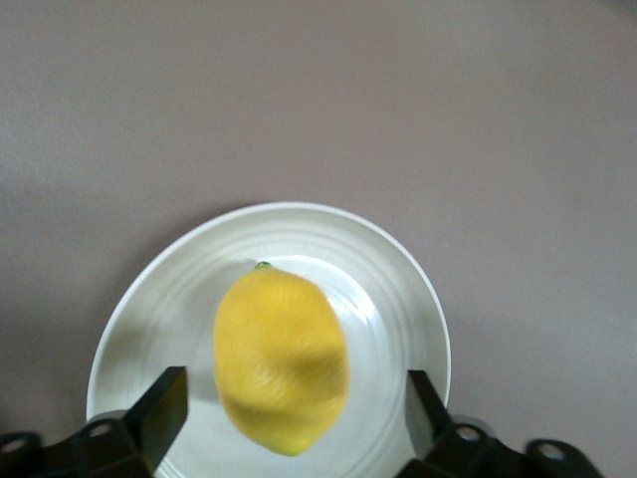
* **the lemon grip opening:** 56 millimeters
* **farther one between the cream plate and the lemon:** The cream plate
